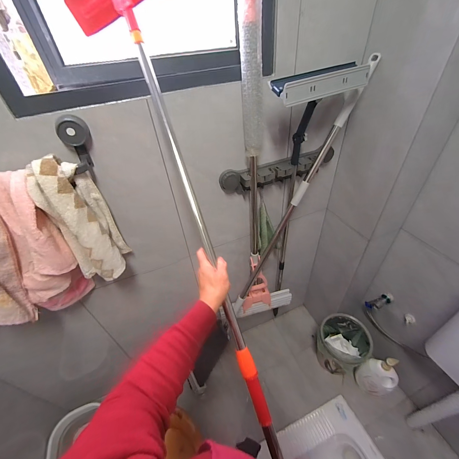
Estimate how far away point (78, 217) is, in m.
0.52
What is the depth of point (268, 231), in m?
0.85
